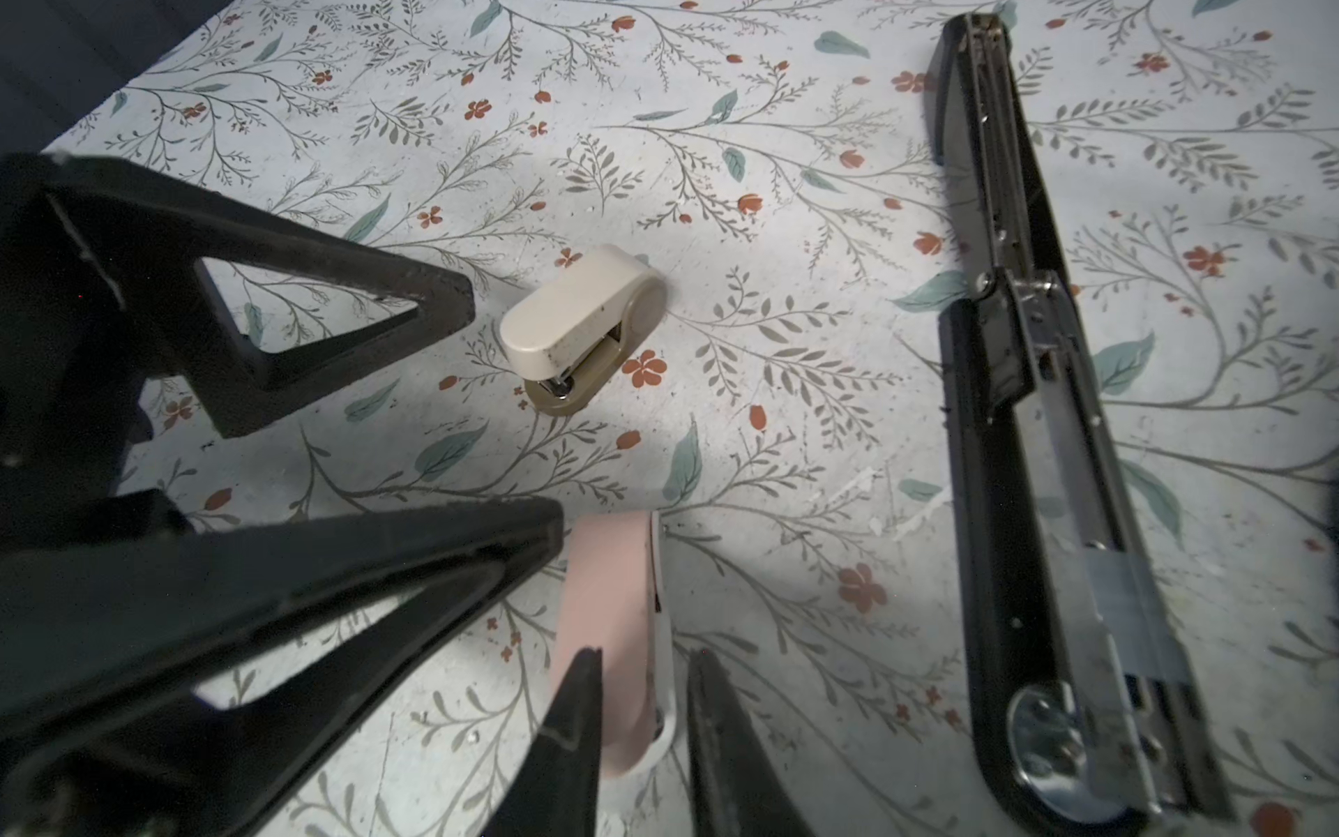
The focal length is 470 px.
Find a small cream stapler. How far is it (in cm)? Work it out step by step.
Location: (574, 329)
Opposite edges: (521, 376), (661, 275)
Span in the image = √((661 - 521)² + (376 - 275)²) = 173 px
True span ≈ 6.3 cm
Depth = focal length · true span / span in the image = 470 · 6.3 / 173 = 17.1 cm
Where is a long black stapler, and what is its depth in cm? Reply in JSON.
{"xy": [1090, 725], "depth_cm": 10.7}
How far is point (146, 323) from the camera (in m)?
0.11
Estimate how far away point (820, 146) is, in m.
0.23
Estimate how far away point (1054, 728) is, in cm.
12.0
